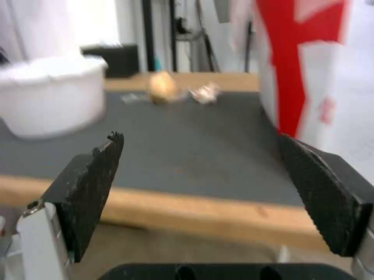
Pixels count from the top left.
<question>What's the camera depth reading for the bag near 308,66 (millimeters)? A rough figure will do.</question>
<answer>The bag near 308,66 sits about 220mm away.</answer>
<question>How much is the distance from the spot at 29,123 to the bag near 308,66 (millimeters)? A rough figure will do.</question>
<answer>Close to 466mm.</answer>
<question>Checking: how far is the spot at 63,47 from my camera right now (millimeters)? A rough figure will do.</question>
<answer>Looks like 920mm.</answer>
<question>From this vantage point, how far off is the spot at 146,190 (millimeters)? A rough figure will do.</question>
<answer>I'd estimate 260mm.</answer>
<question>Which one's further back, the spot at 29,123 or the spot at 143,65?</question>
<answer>The spot at 143,65, by depth.</answer>
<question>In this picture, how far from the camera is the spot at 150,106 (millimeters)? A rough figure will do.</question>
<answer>Its depth is about 512mm.</answer>
